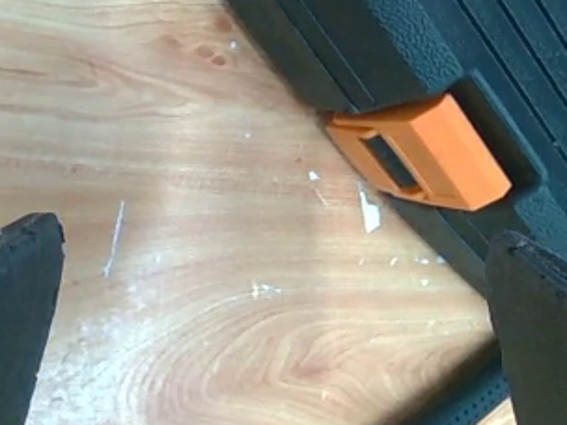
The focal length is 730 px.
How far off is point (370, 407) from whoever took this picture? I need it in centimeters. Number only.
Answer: 26.4
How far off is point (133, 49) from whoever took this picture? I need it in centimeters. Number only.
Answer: 20.6
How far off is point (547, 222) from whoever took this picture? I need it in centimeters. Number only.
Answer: 21.1
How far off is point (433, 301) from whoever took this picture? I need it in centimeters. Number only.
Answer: 27.8
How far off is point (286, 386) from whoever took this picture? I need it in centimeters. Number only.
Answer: 24.4
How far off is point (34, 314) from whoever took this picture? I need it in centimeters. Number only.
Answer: 13.6
